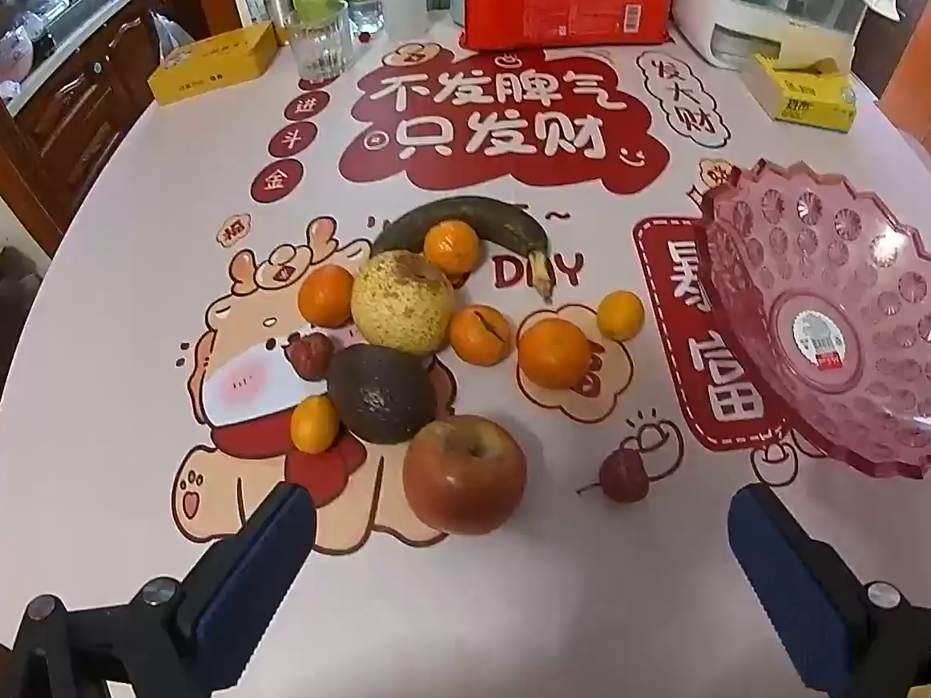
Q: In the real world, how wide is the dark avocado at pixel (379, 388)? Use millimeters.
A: roughly 58 millimeters
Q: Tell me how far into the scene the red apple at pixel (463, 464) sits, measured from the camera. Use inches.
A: Roughly 9.6 inches from the viewpoint.
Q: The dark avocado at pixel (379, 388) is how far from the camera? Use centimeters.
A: It's about 27.3 centimeters away.
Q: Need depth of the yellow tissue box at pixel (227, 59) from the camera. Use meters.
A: Approximately 0.492 meters.
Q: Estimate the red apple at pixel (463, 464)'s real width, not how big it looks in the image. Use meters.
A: About 0.065 meters.
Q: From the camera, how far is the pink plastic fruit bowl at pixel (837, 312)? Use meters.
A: Close to 0.363 meters.
